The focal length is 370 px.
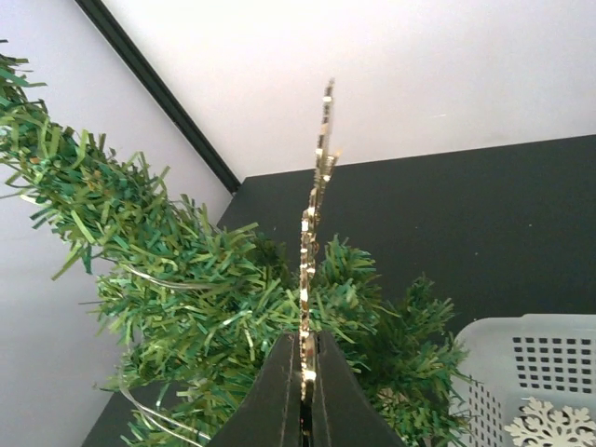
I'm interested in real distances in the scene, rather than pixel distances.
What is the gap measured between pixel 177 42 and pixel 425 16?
468 millimetres

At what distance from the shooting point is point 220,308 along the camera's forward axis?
0.631 feet

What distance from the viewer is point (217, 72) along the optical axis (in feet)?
2.431

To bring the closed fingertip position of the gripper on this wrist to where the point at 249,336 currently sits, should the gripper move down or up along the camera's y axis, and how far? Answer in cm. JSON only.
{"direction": "down", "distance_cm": 2.4}

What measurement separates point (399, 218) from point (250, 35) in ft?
1.372

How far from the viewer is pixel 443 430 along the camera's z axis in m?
0.201

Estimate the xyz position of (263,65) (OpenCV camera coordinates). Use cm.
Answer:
(-5.9, -30.3, 69.1)

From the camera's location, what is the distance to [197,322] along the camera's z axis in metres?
0.190

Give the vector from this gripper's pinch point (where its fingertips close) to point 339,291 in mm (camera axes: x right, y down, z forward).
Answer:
(19, -1, 82)

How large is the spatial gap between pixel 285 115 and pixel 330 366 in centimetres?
74.5

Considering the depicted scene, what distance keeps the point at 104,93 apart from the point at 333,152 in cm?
48.9

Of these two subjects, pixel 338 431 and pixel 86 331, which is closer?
pixel 338 431

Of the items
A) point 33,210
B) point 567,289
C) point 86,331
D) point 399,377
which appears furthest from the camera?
point 86,331

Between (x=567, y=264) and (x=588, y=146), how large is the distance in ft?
0.716

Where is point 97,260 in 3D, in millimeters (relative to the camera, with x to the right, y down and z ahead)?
(-388, 70, 713)

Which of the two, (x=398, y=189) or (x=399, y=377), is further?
(x=398, y=189)

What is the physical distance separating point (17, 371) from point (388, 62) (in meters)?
0.809

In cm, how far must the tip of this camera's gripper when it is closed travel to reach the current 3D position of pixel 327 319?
6.9

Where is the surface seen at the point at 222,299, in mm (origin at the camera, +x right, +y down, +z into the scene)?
(-37, 38, 187)

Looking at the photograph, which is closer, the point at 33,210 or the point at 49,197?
the point at 49,197

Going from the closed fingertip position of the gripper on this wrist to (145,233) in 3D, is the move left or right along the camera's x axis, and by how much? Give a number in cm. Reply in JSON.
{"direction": "left", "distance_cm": 6.3}

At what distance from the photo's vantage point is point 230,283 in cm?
17.8

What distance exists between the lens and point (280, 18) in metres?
0.606

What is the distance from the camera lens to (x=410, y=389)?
0.722 feet

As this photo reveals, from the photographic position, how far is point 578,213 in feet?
1.586

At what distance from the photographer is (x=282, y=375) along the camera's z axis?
0.228 feet

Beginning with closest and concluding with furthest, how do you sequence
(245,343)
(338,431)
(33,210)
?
(338,431) < (245,343) < (33,210)
